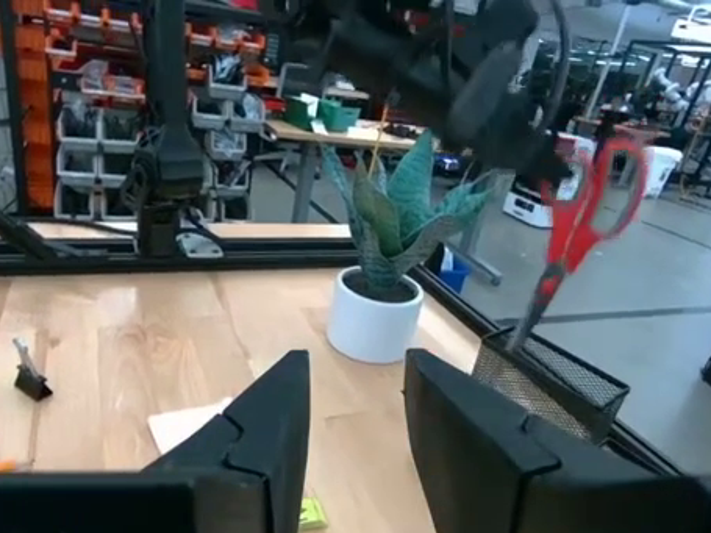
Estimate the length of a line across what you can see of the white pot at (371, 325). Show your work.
Real span ≈ 9.1 cm
Opposite edges: (332, 308), (415, 326)
Span in pixels = √((415 − 332)² + (326 − 308)²) = 85 px
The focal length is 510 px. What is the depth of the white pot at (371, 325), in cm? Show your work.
Depth = focal length × real span ÷ span in pixels = 510 × 9.1 ÷ 85 = 54.6 cm
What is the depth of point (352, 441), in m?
0.432
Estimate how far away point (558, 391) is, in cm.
38.7
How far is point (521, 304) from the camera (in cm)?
281.5
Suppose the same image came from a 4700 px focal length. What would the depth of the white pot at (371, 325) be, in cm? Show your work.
Depth = focal length × real span ÷ span in pixels = 4700 × 9.1 ÷ 85 = 503.2 cm
